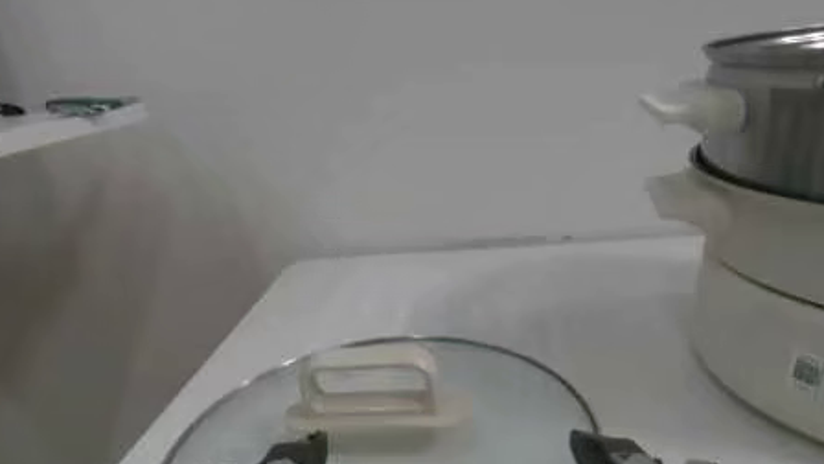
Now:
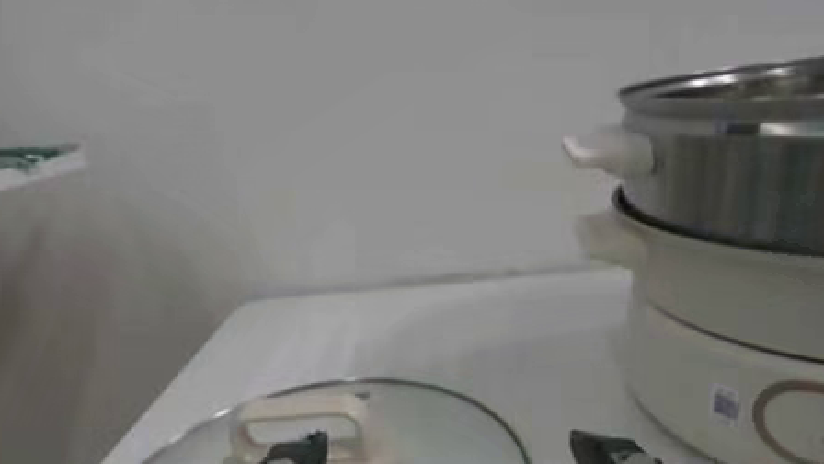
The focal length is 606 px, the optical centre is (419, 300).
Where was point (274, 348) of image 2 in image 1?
[330, 305]
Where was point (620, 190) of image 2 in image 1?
[699, 150]
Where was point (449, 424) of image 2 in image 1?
[510, 383]
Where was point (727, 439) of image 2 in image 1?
[806, 406]
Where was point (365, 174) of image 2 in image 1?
[422, 132]
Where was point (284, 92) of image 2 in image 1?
[343, 47]
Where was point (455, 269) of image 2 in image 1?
[509, 232]
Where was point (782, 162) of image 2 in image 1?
out of view
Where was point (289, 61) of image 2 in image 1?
[350, 15]
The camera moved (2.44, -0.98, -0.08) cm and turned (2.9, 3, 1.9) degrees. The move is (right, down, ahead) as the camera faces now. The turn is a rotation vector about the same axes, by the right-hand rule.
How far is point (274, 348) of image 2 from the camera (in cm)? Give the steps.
In image 1: (330, 305)
Lens distortion: small
Without the rotation = (330, 305) rotated by (-2.9, -3, -1.9) degrees = (298, 339)
Disparity in x = 298 - 274 = 24 px
Pixels from centre = 298 - 419 = -121 px
Depth = (focal length * move right - pixels from centre * move ahead) / disparity = (606 * 2.44 - (-121) * (-0.08)) / 24 = (1478.64 - 9.68) / 24 = 1468.96 / 24 = 61.2 cm
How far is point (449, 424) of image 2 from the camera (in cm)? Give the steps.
In image 1: (510, 383)
Lens distortion: small
Without the rotation = (510, 383) rotated by (-2.9, -3, -1.9) degrees = (482, 411)
Disparity in x = 482 - 449 = 33 px
Pixels from centre = 482 - 419 = 63 px
Depth = (focal length * move right - pixels from centre * move ahead) / disparity = (606 * 2.44 - 63 * (-0.08)) / 33 = (1478.64 - (-5.04)) / 33 = 1483.68 / 33 = 45.0 cm
